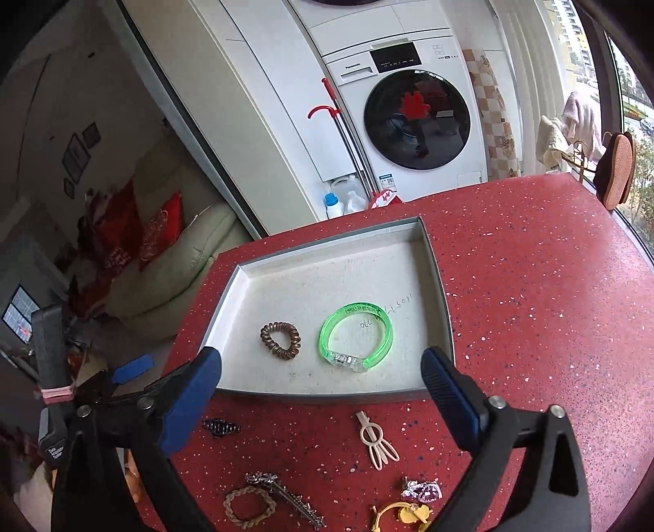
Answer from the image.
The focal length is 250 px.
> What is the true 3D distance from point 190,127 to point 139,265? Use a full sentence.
From point 190,127 to point 139,265 it is 85 centimetres.
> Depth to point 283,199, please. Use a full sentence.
The camera is separated from point 283,199 by 101 centimetres.
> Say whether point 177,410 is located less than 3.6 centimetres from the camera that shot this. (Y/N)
N
